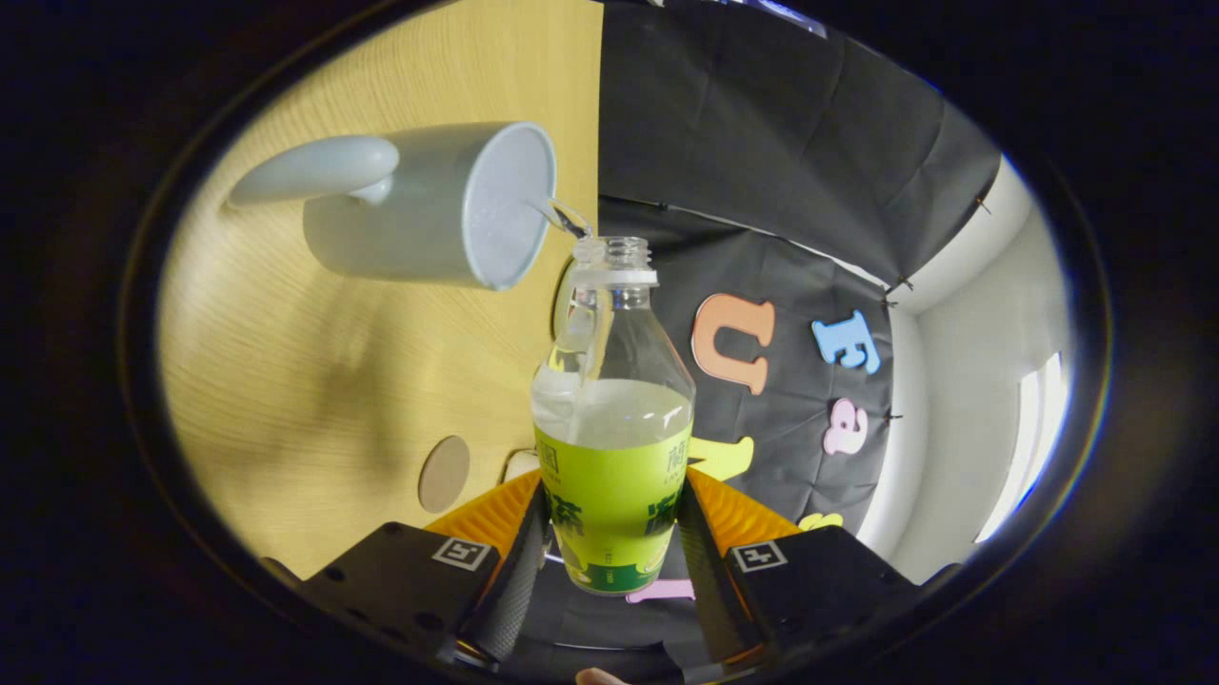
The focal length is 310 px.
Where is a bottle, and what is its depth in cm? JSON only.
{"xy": [611, 381], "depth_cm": 9.4}
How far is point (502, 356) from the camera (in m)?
0.45
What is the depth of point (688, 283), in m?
0.90
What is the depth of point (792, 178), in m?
0.73
